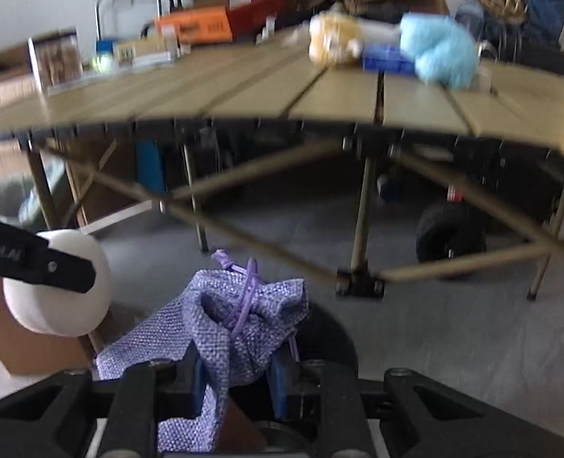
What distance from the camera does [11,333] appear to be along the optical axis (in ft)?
1.858

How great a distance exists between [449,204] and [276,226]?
0.474 m

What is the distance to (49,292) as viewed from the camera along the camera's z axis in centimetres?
17.3

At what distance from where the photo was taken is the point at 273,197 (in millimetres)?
1230

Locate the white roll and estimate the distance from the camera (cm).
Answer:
[62, 313], 18.1 cm

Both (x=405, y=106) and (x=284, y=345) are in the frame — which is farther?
(x=405, y=106)

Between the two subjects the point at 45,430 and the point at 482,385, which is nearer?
the point at 45,430

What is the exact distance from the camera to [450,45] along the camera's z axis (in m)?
0.327

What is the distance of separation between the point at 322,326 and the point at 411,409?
348 mm

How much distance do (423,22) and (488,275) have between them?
710 millimetres

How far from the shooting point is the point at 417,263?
914 millimetres

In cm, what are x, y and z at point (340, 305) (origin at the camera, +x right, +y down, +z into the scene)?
(12.3, 15.8, 80.7)

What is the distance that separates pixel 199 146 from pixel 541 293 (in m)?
0.896

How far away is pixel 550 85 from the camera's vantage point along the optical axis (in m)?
0.441

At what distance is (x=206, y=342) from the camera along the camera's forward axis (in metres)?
0.110

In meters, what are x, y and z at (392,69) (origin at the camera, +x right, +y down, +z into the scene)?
(0.119, -0.168, 0.379)

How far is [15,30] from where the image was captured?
4.454ft

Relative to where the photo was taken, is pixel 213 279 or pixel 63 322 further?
pixel 63 322

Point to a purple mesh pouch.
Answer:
[236,325]
